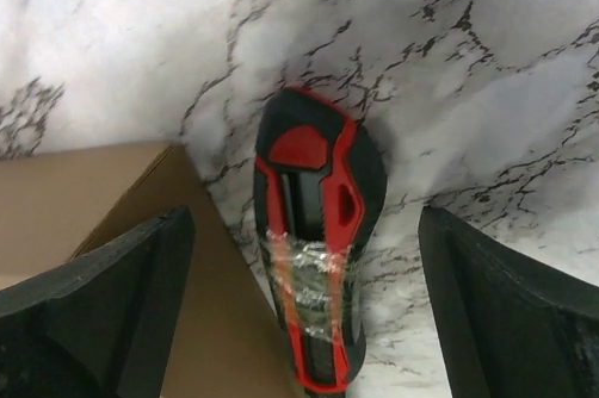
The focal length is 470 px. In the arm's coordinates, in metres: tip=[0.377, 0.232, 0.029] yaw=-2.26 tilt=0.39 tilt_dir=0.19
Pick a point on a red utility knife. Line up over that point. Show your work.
Red utility knife: pixel (320, 169)
Where the gripper would land: (303, 221)
Gap right in the image ≈ 0.007 m
Gap up in the image ≈ 0.024 m
Image right, in the arm's axes = (cos(yaw), sin(yaw)) = (cos(-2.26), sin(-2.26)) = (-0.636, -0.772)
Image up, in the arm's axes = (-sin(yaw), cos(yaw)) = (0.772, -0.636)
Move = gap right × image right + gap up × image up = 0.007 × (-0.636, -0.772) + 0.024 × (0.772, -0.636) = (0.014, -0.021) m
Target = tip + move = (0.377, 0.232) + (0.014, -0.021) = (0.391, 0.211) m
Length of the move = √(0.014² + (-0.021)²) = 0.025 m
Already lined up (within 0.02 m)? 0.025 ≥ 0.02, so no
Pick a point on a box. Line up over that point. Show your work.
Box: pixel (14, 219)
Where the gripper would land: (303, 221)
Gap right in the image ≈ -0.088 m
Gap up in the image ≈ 0.003 m
Image right, in the arm's axes = (cos(yaw), sin(yaw)) = (cos(-2.26), sin(-2.26)) = (-0.636, -0.772)
Image up, in the arm's axes = (-sin(yaw), cos(yaw)) = (0.772, -0.636)
Move = gap right × image right + gap up × image up = -0.088 × (-0.636, -0.772) + 0.003 × (0.772, -0.636) = (0.058, 0.066) m
Target = tip + move = (0.377, 0.232) + (0.058, 0.066) = (0.435, 0.298) m
Length of the move = √(0.058² + 0.066²) = 0.088 m
Already lined up (within 0.02 m)? 0.088 ≥ 0.02, so no
